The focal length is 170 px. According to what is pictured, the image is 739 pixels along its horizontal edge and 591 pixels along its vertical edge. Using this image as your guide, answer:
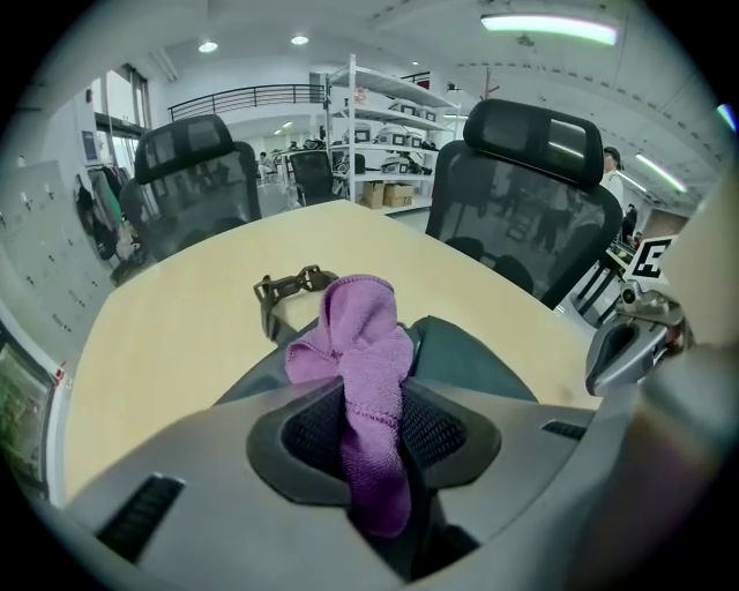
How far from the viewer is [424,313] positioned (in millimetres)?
247

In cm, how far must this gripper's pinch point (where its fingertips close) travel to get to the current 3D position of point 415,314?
14.9

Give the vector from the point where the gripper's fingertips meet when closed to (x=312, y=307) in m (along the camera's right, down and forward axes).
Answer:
(-0.088, -0.033, 0.128)

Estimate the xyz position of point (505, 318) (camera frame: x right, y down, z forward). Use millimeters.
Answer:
(220, 41, 241)

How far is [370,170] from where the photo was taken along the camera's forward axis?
212.3 cm

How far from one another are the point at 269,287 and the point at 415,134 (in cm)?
297.1

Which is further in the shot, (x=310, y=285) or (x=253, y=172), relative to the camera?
(x=253, y=172)

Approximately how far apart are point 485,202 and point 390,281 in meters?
0.365

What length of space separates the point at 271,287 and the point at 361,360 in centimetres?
17.5

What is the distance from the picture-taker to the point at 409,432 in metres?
0.081

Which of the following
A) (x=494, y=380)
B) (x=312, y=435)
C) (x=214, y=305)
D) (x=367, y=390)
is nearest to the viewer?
(x=312, y=435)

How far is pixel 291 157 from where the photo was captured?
1583 mm

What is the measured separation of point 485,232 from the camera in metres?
0.415

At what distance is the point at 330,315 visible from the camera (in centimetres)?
11.4

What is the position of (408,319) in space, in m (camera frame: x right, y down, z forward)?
(0.054, 0.037, 0.239)

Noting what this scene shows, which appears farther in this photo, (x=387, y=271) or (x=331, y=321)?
(x=387, y=271)

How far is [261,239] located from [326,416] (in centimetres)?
47.4

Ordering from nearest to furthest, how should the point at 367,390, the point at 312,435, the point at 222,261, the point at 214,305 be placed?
the point at 312,435
the point at 367,390
the point at 214,305
the point at 222,261

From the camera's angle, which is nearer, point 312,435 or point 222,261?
point 312,435

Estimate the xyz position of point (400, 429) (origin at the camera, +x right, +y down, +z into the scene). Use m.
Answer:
(0.018, 0.080, 0.085)

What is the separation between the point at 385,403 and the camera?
81 mm

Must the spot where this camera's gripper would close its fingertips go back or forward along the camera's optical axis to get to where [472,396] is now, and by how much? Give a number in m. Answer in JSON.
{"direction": "back", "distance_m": 0.050}

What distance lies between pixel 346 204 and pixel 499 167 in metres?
0.502

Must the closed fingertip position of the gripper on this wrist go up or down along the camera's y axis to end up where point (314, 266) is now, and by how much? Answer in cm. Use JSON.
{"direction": "up", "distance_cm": 9.3}

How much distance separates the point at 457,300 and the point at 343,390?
24.4 cm

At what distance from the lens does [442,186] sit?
0.462 meters

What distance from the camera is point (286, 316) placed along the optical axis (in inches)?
8.97
